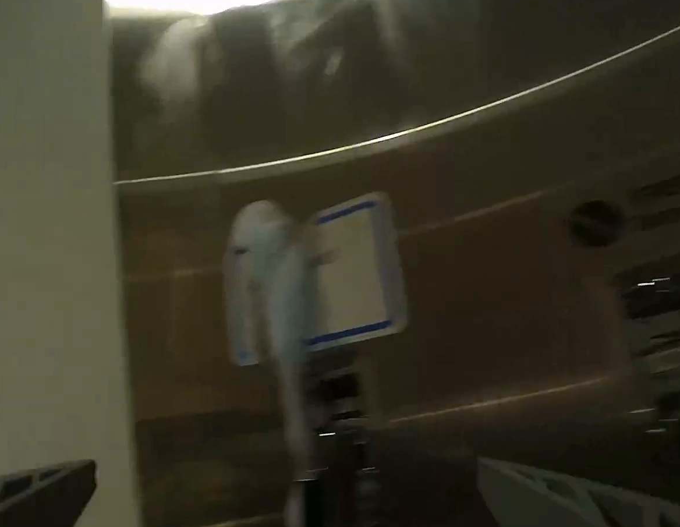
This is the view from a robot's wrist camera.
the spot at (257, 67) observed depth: 30 cm
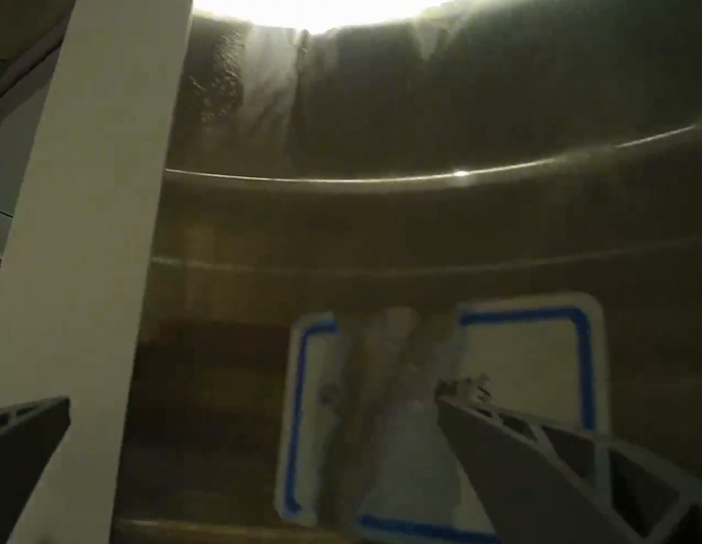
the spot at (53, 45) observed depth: 150 cm
